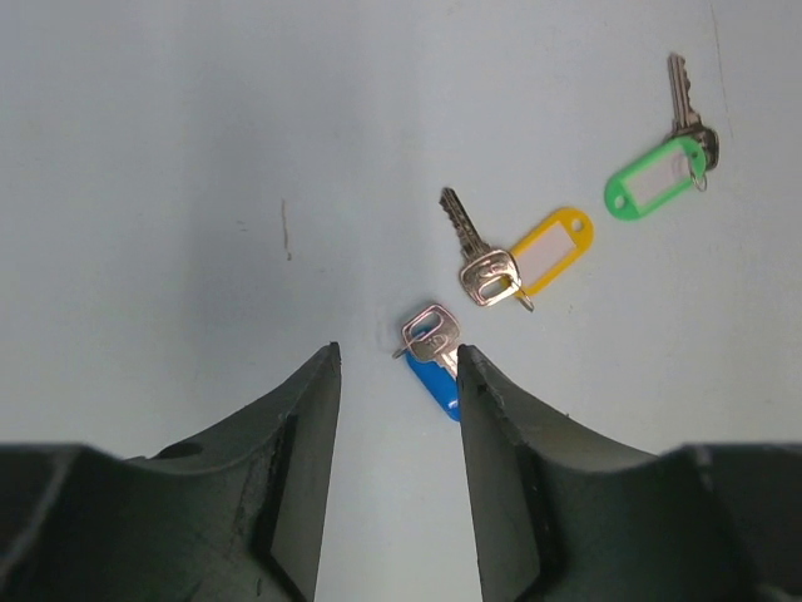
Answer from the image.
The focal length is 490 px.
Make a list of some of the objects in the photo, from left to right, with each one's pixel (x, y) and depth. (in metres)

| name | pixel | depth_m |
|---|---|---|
| blue key tag | [430, 339] | 0.216 |
| silver key | [434, 334] | 0.216 |
| silver key | [490, 275] | 0.216 |
| yellow key tag | [565, 235] | 0.218 |
| green key tag | [679, 164] | 0.220 |
| silver key | [687, 121] | 0.219 |

